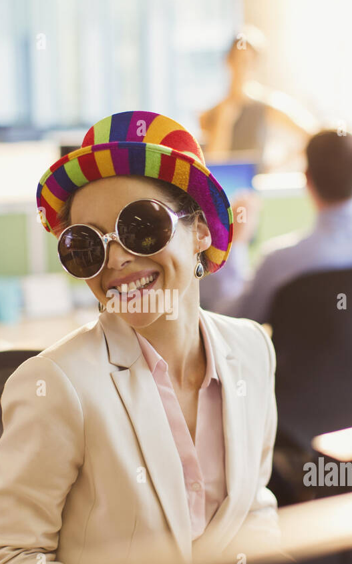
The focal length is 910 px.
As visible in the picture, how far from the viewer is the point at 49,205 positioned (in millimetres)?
815

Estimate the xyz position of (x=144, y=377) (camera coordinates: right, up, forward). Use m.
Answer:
(-0.03, -0.09, 0.85)

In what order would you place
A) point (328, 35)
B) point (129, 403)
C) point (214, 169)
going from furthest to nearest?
point (328, 35) → point (214, 169) → point (129, 403)

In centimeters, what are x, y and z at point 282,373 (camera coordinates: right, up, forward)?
(24, -21, 211)

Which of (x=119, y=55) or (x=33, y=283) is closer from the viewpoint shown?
(x=33, y=283)

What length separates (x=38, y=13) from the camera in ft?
28.9

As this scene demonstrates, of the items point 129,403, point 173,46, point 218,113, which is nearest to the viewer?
point 129,403

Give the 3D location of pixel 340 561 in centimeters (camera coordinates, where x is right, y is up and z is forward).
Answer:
(6, -11, 35)

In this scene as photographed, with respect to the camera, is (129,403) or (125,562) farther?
(129,403)

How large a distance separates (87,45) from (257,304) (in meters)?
6.13

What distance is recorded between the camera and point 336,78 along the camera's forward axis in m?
5.83

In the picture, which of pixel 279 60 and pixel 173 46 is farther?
pixel 173 46

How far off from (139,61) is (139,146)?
6679mm

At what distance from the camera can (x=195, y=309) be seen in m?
0.91

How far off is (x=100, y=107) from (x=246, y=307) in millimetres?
5902

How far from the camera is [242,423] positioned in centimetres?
92

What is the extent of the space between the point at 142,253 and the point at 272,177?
275 centimetres

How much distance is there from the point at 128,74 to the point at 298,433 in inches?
225

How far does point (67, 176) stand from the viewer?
785mm

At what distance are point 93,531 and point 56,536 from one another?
37mm

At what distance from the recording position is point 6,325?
9.33 ft

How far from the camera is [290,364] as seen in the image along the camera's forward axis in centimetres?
216

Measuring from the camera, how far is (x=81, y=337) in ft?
2.81
